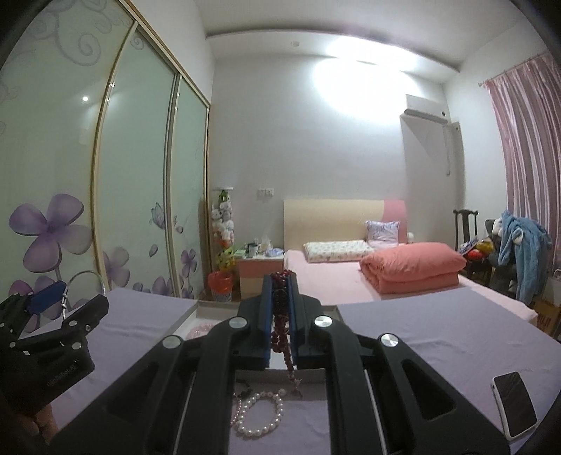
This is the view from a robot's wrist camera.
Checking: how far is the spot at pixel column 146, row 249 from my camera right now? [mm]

1252 mm

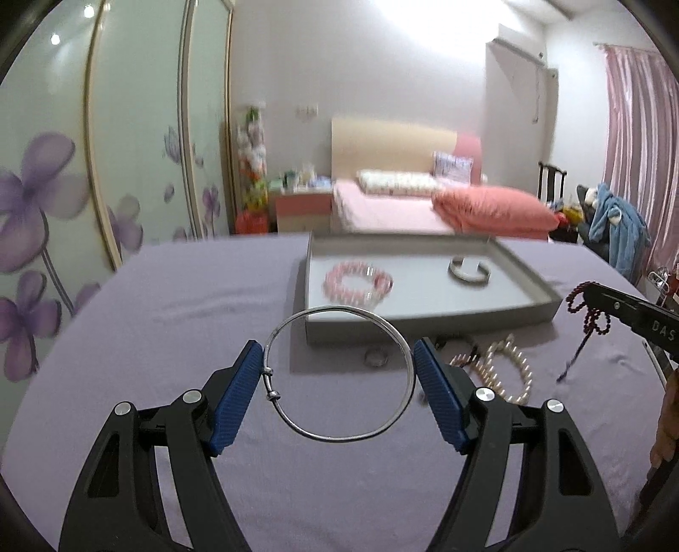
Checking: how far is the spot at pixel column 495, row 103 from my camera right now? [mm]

1879 mm

